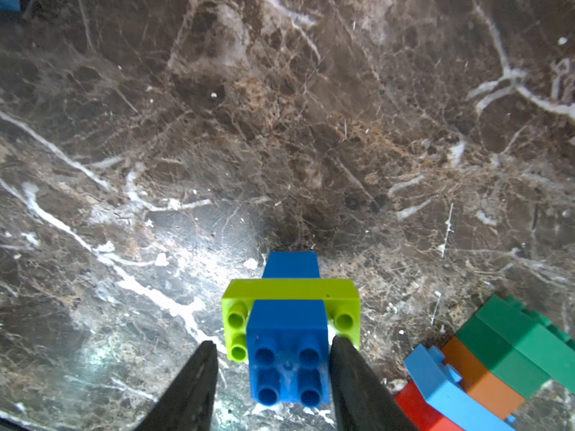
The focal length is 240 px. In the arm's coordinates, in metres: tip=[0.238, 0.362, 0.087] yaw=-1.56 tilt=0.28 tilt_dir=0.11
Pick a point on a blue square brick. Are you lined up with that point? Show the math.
Blue square brick: at (286, 325)
Going straight down, the gripper lands at: (276, 352)
Gap right in the image: about 0.004 m
Gap up in the image: about 0.011 m
Image right, in the arm's axes = (cos(yaw), sin(yaw)) = (cos(-1.56), sin(-1.56)) = (0.011, -1.000)
Image up, in the arm's axes = (-sin(yaw), cos(yaw)) = (1.000, 0.011)
Move = gap right * image right + gap up * image up = 0.004 * (0.011, -1.000) + 0.011 * (1.000, 0.011) = (0.011, -0.004) m
Target = tip + move = (0.238, 0.362) + (0.011, -0.004) = (0.249, 0.358) m
Length of the move = sqrt(0.011^2 + (-0.004)^2) = 0.012 m
Lined up (within 0.02 m)? 0.012 < 0.02, so yes
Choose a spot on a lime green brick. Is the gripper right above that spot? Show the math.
Lime green brick: at (334, 291)
Going straight down, the gripper lands at: (276, 352)
Gap right in the image: about 0.026 m
Gap up in the image: about 0.015 m
Image right, in the arm's axes = (cos(yaw), sin(yaw)) = (cos(-1.56), sin(-1.56)) = (0.011, -1.000)
Image up, in the arm's axes = (-sin(yaw), cos(yaw)) = (1.000, 0.011)
Move = gap right * image right + gap up * image up = 0.026 * (0.011, -1.000) + 0.015 * (1.000, 0.011) = (0.015, -0.026) m
Target = tip + move = (0.238, 0.362) + (0.015, -0.026) = (0.253, 0.336) m
Length of the move = sqrt(0.015^2 + (-0.026)^2) = 0.030 m
Lined up (within 0.02 m)? 0.030 >= 0.02, so no
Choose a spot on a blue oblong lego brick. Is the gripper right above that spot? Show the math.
Blue oblong lego brick: at (445, 395)
Going straight down, the gripper lands at: (276, 352)
Gap right in the image: about 0.104 m
Gap up in the image: about -0.063 m
Image right, in the arm's axes = (cos(yaw), sin(yaw)) = (cos(-1.56), sin(-1.56)) = (0.011, -1.000)
Image up, in the arm's axes = (-sin(yaw), cos(yaw)) = (1.000, 0.011)
Move = gap right * image right + gap up * image up = 0.104 * (0.011, -1.000) + (-0.063) * (1.000, 0.011) = (-0.062, -0.105) m
Target = tip + move = (0.238, 0.362) + (-0.062, -0.105) = (0.176, 0.257) m
Length of the move = sqrt((-0.062)^2 + (-0.105)^2) = 0.122 m
Lined up (within 0.02 m)? 0.122 >= 0.02, so no
